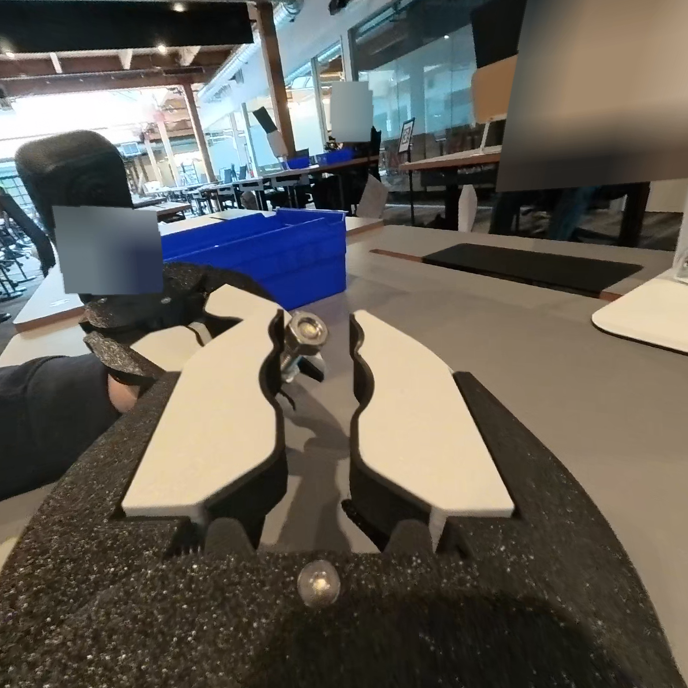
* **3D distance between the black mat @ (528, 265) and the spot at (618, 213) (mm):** 3768
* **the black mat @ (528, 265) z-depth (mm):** 482
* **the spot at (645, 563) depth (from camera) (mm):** 156
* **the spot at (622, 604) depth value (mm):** 53
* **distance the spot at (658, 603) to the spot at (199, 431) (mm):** 181
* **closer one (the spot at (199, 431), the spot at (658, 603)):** spot at (199, 431)
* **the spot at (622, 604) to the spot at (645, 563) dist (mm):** 143
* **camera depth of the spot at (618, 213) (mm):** 3363
